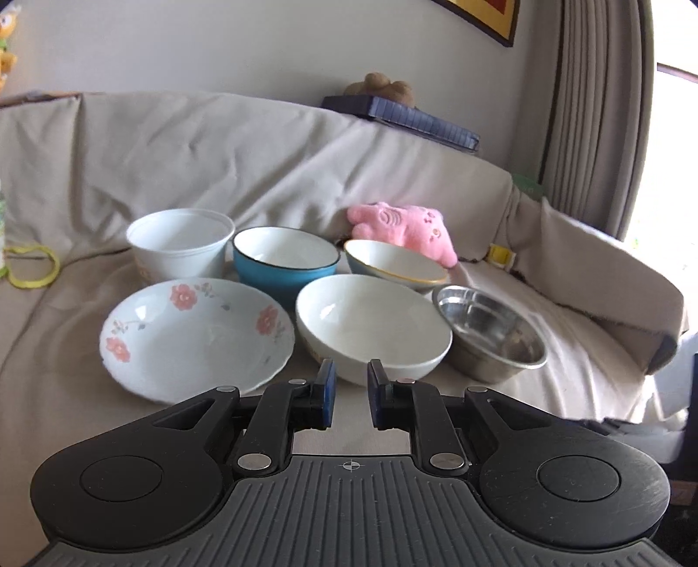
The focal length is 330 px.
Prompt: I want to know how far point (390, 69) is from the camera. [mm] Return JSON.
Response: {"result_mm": 828}

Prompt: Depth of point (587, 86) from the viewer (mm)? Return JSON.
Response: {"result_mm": 739}

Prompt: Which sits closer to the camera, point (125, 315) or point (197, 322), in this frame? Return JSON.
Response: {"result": "point (125, 315)"}

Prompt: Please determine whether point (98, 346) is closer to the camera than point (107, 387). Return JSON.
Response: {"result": false}

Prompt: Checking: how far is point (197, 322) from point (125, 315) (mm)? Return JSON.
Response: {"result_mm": 85}

